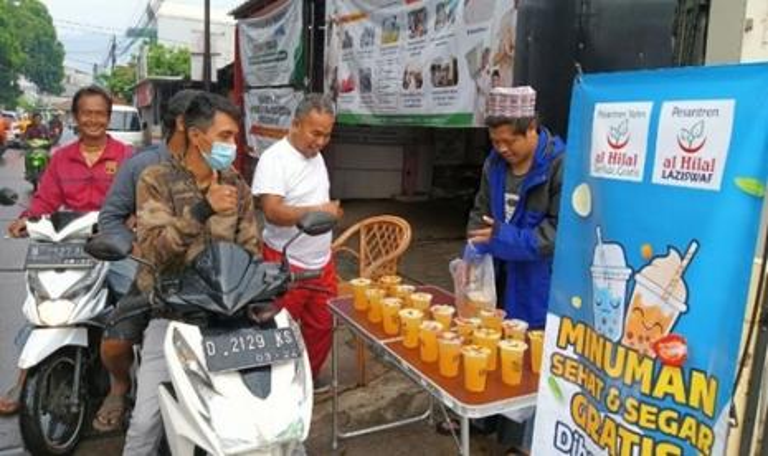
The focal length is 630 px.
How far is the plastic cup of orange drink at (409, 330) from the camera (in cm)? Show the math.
Endpoints: (413, 307), (404, 347)
Real size ≈ 15.0 cm
Size in pixels = √((413 − 404)² + (347 − 307)²) = 41 px
Depth = focal length × real size / size in pixels = 630 × 15.0 / 41 = 230.5 cm
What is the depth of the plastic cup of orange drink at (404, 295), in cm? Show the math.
Endpoints: (405, 283), (405, 306)
Real size ≈ 9.8 cm
Size in pixels = 306 − 283 = 23 px
Depth = focal length × real size / size in pixels = 630 × 9.8 / 23 = 268.4 cm
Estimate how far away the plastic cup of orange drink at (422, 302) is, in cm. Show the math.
Endpoints: (409, 301), (432, 301)
Real size ≈ 9.5 cm
Size in pixels = 432 − 409 = 23 px
Depth = focal length × real size / size in pixels = 630 × 9.5 / 23 = 260.2 cm
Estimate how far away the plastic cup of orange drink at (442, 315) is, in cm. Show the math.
Endpoints: (430, 311), (455, 311)
Real size ≈ 9.8 cm
Size in pixels = 455 − 430 = 25 px
Depth = focal length × real size / size in pixels = 630 × 9.8 / 25 = 247.0 cm
